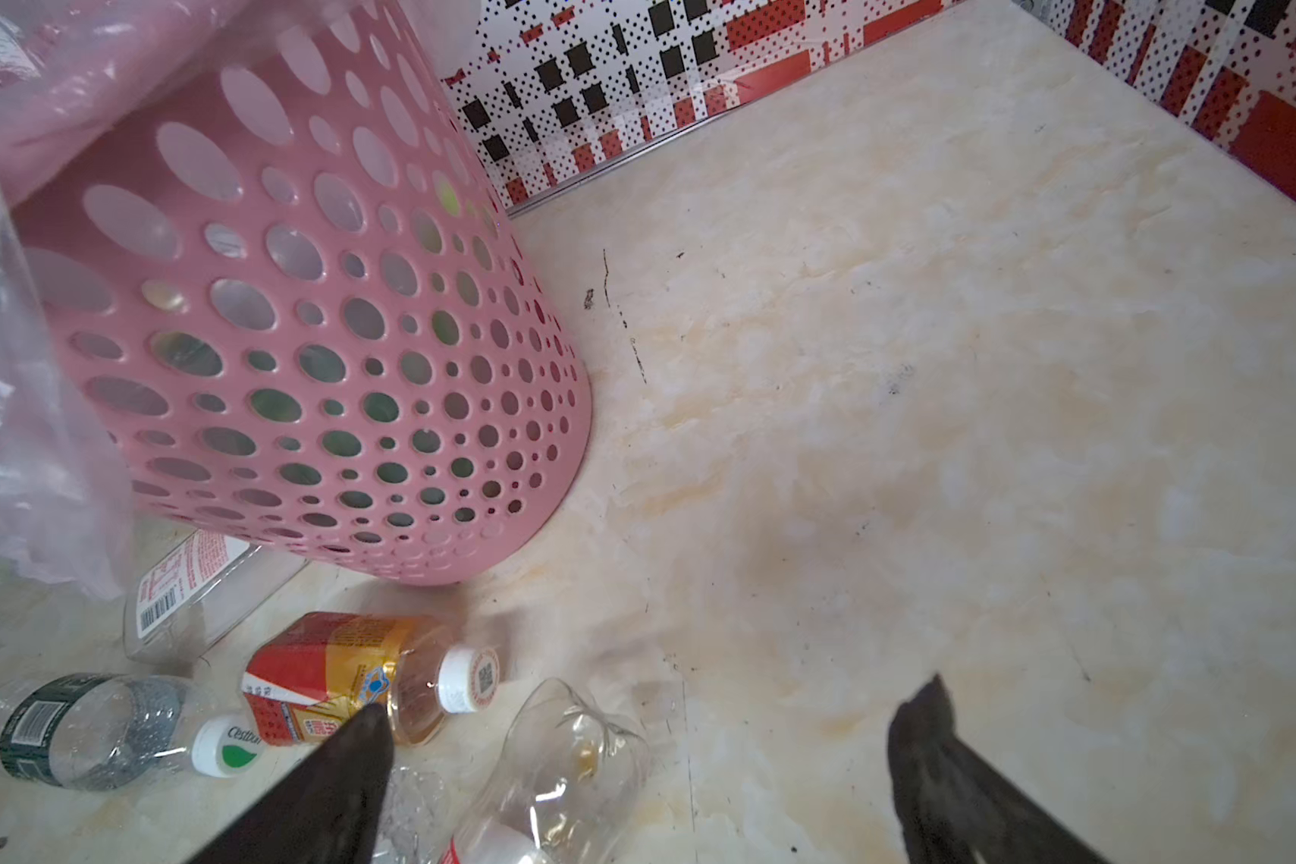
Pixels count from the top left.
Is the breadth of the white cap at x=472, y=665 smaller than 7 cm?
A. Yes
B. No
A
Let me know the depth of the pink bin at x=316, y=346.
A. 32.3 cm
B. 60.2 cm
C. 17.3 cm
C
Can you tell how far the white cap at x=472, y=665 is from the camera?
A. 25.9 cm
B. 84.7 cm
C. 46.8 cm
A
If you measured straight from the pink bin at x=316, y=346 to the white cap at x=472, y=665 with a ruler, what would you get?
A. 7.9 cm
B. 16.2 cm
B
